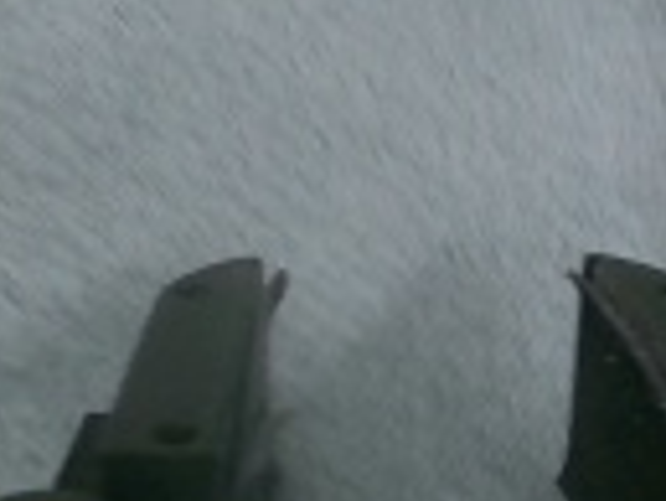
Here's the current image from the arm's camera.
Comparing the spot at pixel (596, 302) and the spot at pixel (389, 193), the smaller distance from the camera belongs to the spot at pixel (596, 302).
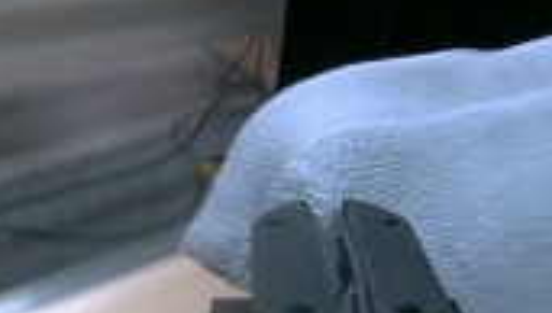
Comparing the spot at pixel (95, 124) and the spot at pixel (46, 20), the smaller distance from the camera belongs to the spot at pixel (46, 20).
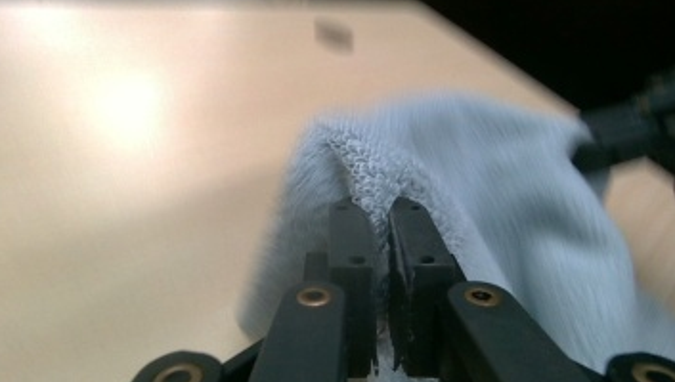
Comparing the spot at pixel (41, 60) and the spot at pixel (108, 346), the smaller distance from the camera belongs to the spot at pixel (108, 346).
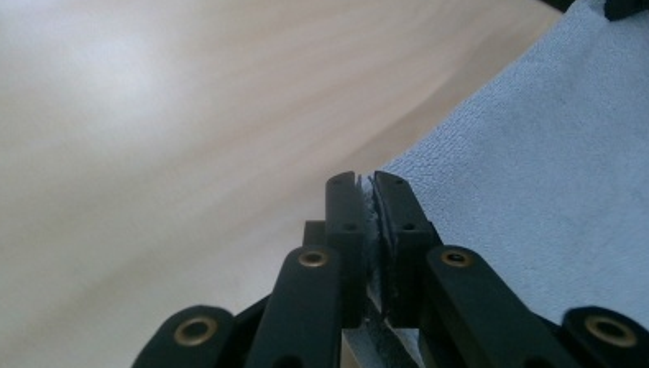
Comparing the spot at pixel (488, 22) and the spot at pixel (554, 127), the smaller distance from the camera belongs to the spot at pixel (554, 127).
